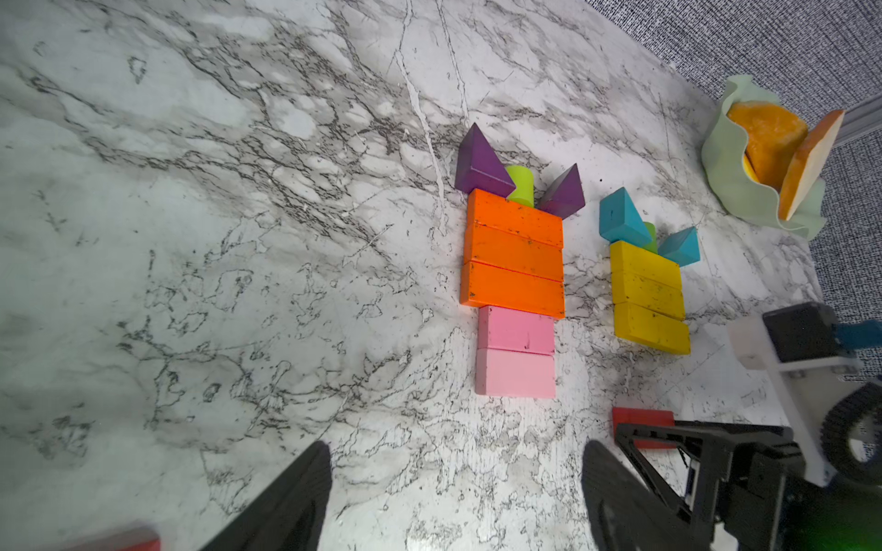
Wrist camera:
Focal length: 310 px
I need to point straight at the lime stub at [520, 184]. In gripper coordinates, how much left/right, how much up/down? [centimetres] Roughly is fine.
Right by 6 cm, up by 4 cm.
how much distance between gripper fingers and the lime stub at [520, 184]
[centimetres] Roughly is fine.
Roughly 22 cm.
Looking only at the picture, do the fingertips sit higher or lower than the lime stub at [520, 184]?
Lower.
